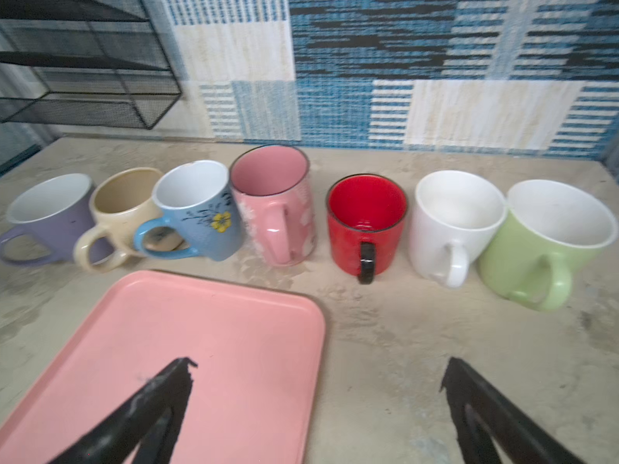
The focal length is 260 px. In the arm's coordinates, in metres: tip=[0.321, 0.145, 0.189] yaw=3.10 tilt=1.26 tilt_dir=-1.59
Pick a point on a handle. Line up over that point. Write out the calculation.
Handle: pixel (17, 231)
Going straight down, the gripper lands at: (332, 451)
Offset right in the picture ≈ -0.357 m
Offset up in the picture ≈ 0.186 m
Picture right, in the arm's axes = (cos(yaw), sin(yaw)) = (cos(3.10), sin(3.10)) = (-0.999, 0.042)
Picture up, in the arm's axes = (-sin(yaw), cos(yaw)) = (-0.042, -0.999)
Move = offset right × picture right + offset up × picture up = -0.357 × (-0.999, 0.042) + 0.186 × (-0.042, -0.999) = (0.349, -0.201) m
Goal = tip + move = (0.321, 0.145) + (0.349, -0.201) = (0.670, -0.056) m
Length of the move = √(0.349² + (-0.201)²) = 0.403 m
Lined up to begin with (within 0.02 m)? 0.403 ≥ 0.02, so no
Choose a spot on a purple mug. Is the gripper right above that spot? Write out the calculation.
Purple mug: pixel (48, 198)
Going straight down, the gripper lands at: (332, 451)
Offset right in the picture ≈ -0.367 m
Offset up in the picture ≈ 0.245 m
Picture right, in the arm's axes = (cos(yaw), sin(yaw)) = (cos(3.10), sin(3.10)) = (-0.999, 0.042)
Picture up, in the arm's axes = (-sin(yaw), cos(yaw)) = (-0.042, -0.999)
Move = offset right × picture right + offset up × picture up = -0.367 × (-0.999, 0.042) + 0.245 × (-0.042, -0.999) = (0.356, -0.260) m
Goal = tip + move = (0.321, 0.145) + (0.356, -0.260) = (0.677, -0.115) m
Length of the move = √(0.356² + (-0.260)²) = 0.441 m
Lined up (within 0.02 m)? 0.441 ≥ 0.02, so no
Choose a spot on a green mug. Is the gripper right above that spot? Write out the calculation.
Green mug: pixel (558, 227)
Going straight down, the gripper lands at: (332, 451)
Offset right in the picture ≈ 0.242 m
Offset up in the picture ≈ 0.157 m
Picture right, in the arm's axes = (cos(yaw), sin(yaw)) = (cos(3.10), sin(3.10)) = (-0.999, 0.042)
Picture up, in the arm's axes = (-sin(yaw), cos(yaw)) = (-0.042, -0.999)
Move = offset right × picture right + offset up × picture up = 0.242 × (-0.999, 0.042) + 0.157 × (-0.042, -0.999) = (-0.248, -0.147) m
Goal = tip + move = (0.321, 0.145) + (-0.248, -0.147) = (0.073, -0.002) m
Length of the move = √((-0.248)² + (-0.147)²) = 0.288 m
Lined up (within 0.02 m)? 0.288 ≥ 0.02, so no
